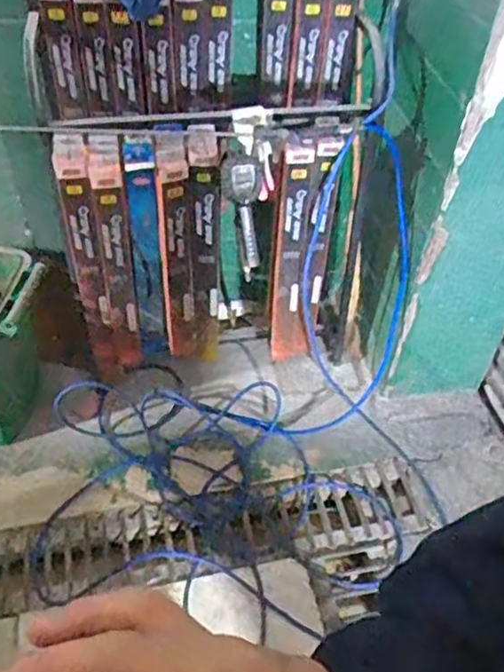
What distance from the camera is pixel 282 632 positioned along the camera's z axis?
149.8 cm

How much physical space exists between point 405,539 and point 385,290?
0.685 m

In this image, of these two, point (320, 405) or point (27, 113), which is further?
point (320, 405)

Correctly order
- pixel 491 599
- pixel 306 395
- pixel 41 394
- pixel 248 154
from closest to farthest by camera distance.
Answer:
pixel 491 599 < pixel 248 154 < pixel 41 394 < pixel 306 395

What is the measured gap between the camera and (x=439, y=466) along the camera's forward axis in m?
1.848

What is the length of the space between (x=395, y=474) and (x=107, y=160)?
3.689 ft

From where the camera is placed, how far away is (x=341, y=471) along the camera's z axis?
1.820 meters

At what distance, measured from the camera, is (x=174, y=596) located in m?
1.570

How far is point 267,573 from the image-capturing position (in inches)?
62.02

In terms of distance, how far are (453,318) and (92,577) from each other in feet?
3.657

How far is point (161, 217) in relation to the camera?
1458 millimetres

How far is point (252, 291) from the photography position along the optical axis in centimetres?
223.1

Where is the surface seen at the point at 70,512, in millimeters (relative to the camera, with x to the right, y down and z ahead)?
(-445, 434, 1677)

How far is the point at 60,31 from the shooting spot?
1.395m

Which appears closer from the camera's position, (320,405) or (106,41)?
(106,41)

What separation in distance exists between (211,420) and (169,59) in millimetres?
916

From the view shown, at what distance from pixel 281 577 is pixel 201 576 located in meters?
0.187

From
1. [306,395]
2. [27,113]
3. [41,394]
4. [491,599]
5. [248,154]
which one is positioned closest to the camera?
[491,599]

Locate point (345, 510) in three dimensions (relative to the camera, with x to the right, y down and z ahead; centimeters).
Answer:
(24.5, 45.6, 175.3)

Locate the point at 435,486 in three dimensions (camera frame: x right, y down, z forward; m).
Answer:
(0.499, 0.410, 1.811)

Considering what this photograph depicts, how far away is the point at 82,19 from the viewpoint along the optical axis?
1.372 meters

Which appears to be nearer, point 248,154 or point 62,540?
point 248,154

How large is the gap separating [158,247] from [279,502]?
28.81 inches
